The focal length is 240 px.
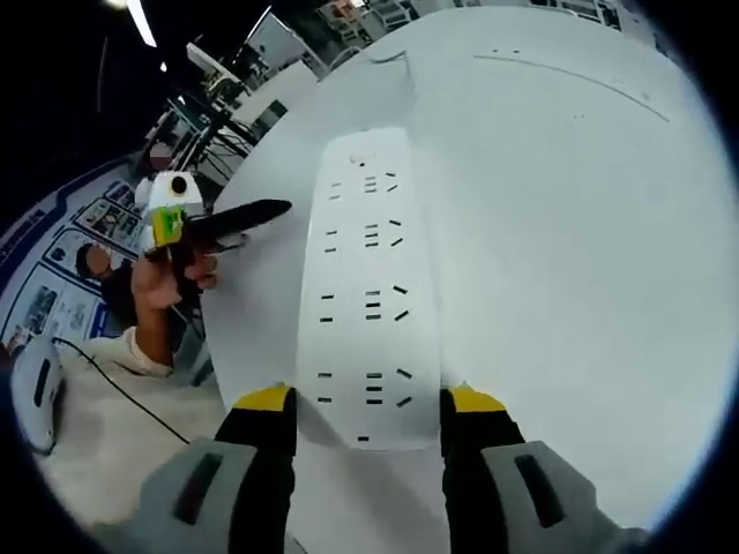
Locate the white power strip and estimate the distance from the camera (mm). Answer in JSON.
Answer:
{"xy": [370, 294], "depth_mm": 123}

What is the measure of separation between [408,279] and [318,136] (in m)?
0.313

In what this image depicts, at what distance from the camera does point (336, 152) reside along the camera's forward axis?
176mm

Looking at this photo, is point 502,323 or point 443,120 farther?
point 443,120

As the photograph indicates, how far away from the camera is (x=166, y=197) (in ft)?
0.610

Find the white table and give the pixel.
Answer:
(577, 231)

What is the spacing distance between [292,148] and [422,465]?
1.458 ft

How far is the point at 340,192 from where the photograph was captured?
0.156 metres

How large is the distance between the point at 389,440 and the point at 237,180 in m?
0.580

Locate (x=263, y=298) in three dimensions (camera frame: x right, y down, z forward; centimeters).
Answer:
(-11.0, 1.8, 23.9)

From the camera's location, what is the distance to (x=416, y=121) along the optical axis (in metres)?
0.217

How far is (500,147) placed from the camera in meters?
0.154

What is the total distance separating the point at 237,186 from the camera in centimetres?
45.1

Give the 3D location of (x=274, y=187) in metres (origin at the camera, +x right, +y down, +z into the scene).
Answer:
(-0.142, -0.140, 0.327)

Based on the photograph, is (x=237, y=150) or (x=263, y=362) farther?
(x=237, y=150)

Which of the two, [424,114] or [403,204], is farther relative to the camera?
[424,114]

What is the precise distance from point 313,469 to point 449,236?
0.198m

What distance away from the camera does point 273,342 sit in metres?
0.209

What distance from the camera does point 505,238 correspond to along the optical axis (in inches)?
5.24
